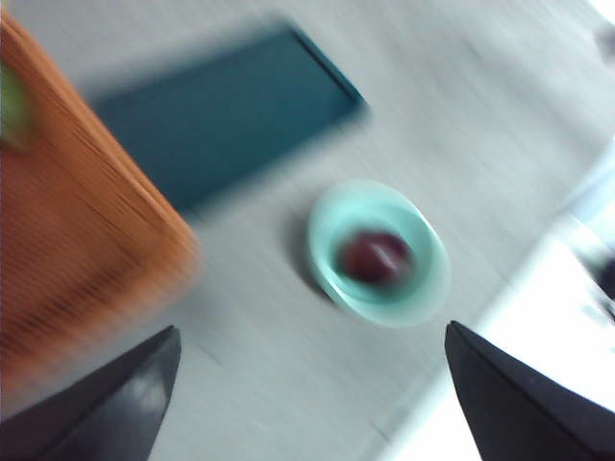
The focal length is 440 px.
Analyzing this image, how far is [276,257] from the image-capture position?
15.89 inches

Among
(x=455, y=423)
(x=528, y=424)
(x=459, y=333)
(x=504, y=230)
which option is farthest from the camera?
(x=504, y=230)

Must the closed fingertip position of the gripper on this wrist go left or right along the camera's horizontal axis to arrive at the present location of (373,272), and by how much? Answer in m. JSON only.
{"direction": "right", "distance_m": 0.051}

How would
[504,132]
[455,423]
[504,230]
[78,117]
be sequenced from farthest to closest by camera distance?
[504,132], [504,230], [455,423], [78,117]

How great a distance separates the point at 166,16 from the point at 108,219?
26.1 cm

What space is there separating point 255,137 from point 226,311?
0.182 metres

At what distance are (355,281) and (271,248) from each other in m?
0.083

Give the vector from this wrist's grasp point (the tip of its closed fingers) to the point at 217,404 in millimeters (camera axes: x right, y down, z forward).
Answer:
(-76, 105, 215)

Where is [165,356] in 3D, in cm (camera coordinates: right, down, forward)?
(-3.8, 3.2, 11.1)

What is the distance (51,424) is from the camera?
7.5 cm

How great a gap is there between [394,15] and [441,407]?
505mm

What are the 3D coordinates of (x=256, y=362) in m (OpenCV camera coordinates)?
(-0.048, 0.108, 0.360)

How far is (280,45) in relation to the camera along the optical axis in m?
0.514

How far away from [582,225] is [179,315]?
490 millimetres

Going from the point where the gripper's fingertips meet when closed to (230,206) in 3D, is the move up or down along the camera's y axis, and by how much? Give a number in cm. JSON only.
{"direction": "up", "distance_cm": 5.3}

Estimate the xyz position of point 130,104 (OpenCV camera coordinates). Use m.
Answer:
(-0.176, -0.121, 0.417)

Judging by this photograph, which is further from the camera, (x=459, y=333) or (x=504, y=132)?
(x=504, y=132)

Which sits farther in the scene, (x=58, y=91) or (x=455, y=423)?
(x=455, y=423)

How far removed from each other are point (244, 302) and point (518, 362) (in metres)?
0.302

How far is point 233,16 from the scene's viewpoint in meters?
0.513

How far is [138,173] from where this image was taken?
32.7 centimetres

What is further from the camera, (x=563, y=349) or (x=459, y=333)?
(x=563, y=349)

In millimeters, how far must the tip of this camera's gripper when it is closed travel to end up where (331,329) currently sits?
276

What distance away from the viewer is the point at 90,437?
82 mm

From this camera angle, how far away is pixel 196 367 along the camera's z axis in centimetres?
34.4

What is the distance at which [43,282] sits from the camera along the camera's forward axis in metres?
0.324

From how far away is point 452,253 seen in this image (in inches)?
18.45
